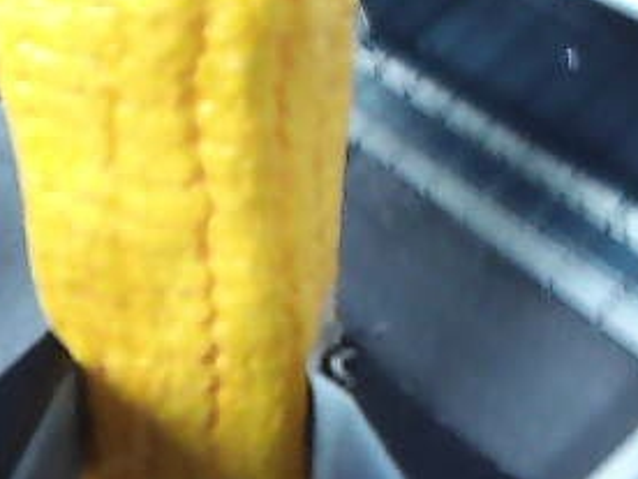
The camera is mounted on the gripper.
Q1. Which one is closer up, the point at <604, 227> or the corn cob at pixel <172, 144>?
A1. corn cob at pixel <172, 144>

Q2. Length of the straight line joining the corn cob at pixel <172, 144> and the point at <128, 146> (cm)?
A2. 0.4

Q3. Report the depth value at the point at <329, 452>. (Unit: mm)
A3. 110

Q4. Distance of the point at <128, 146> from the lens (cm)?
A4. 9.9

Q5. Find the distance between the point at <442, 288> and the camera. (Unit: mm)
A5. 527

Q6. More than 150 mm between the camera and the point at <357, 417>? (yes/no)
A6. no

